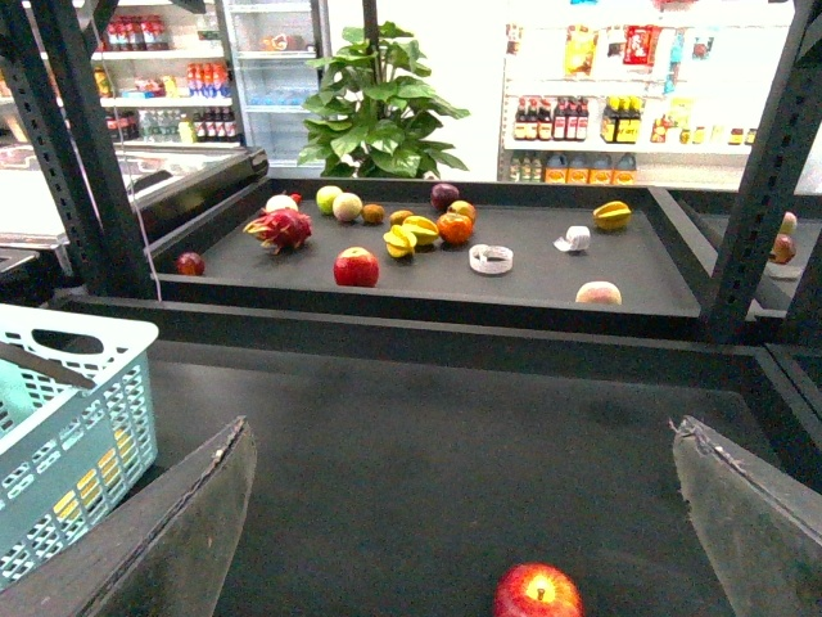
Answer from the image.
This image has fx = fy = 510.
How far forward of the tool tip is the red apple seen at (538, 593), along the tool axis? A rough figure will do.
approx. 19 cm
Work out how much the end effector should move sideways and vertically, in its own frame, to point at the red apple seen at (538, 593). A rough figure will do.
11 cm to the right / 37 cm down
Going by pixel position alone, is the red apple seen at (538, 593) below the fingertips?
yes
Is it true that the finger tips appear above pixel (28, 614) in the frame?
yes
